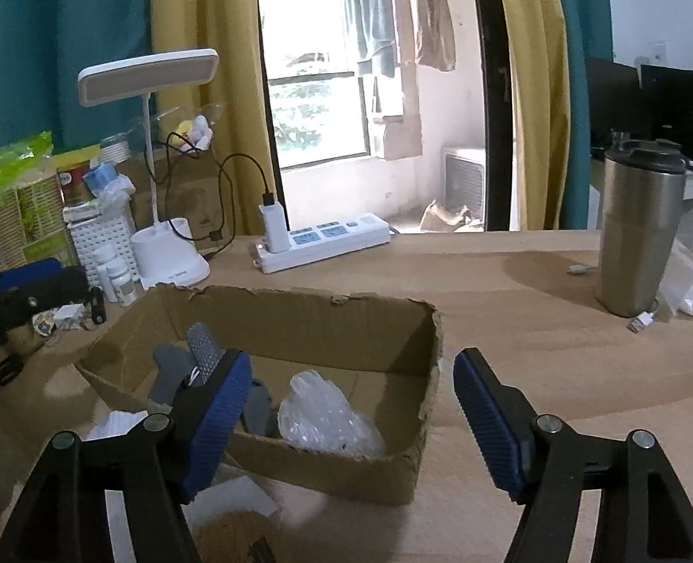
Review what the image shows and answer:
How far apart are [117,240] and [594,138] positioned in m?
1.582

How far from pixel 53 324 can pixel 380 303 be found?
44.5 centimetres

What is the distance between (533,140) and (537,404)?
0.827 meters

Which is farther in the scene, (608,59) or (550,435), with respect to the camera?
(608,59)

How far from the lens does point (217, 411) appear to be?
0.086 metres

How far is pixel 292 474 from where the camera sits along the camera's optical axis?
0.583ft

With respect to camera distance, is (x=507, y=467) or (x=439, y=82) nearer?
(x=507, y=467)

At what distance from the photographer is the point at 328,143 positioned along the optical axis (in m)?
2.344

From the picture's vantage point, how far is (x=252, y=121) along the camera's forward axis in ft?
1.848

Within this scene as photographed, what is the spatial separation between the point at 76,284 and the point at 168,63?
245 millimetres

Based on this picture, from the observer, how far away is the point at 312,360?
0.950ft

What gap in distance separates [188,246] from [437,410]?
1.332 ft

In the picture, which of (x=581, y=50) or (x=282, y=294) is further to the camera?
(x=581, y=50)

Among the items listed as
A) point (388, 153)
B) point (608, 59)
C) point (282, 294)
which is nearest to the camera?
point (282, 294)

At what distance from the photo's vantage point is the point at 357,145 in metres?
2.388

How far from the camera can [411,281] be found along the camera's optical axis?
401 millimetres

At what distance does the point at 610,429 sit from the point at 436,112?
250.6cm

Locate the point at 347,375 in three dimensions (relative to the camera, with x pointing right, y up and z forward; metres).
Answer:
(0.000, -0.075, 0.277)

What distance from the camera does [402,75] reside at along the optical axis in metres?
2.102

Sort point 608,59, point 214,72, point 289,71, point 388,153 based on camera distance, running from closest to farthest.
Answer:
point 214,72 < point 608,59 < point 289,71 < point 388,153

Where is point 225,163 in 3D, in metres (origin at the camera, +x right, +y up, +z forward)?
(-0.218, 0.207, 0.577)

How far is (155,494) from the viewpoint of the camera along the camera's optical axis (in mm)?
53

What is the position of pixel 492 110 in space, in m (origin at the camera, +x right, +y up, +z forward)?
(0.508, 0.585, 1.042)
